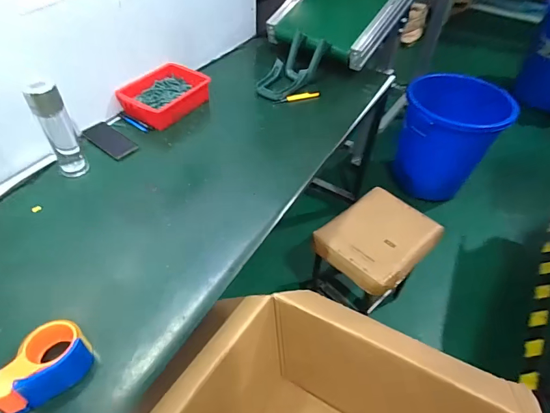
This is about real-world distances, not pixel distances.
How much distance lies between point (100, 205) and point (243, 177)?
0.44 meters

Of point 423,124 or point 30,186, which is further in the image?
point 423,124

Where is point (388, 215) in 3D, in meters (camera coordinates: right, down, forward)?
(0.365, 0.030, 1.176)

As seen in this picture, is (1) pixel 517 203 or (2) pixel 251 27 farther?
(1) pixel 517 203

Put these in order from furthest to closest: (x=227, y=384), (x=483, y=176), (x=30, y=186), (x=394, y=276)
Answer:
(x=483, y=176) > (x=394, y=276) > (x=30, y=186) > (x=227, y=384)

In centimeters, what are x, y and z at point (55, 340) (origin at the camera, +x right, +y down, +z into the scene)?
(-37.5, 22.8, 61.3)

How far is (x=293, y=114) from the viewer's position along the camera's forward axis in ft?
3.98

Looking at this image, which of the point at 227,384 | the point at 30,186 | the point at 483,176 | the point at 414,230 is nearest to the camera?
the point at 227,384

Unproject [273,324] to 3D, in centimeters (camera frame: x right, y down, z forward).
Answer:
(-0.4, 25.5, 78.5)

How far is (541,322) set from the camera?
1.41 meters

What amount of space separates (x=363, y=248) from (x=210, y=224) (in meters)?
0.46

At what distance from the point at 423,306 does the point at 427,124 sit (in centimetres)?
76.2

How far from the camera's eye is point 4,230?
78.7 cm

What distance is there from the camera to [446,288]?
5.025 ft

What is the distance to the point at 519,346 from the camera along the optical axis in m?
1.36

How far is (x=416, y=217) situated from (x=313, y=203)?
62.0 centimetres

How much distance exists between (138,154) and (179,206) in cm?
18.1

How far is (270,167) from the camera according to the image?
1.18m

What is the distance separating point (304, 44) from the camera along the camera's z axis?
1.26 m

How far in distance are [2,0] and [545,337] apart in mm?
1931

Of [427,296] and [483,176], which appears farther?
[483,176]

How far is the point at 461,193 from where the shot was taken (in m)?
1.69

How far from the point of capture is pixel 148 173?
0.99m
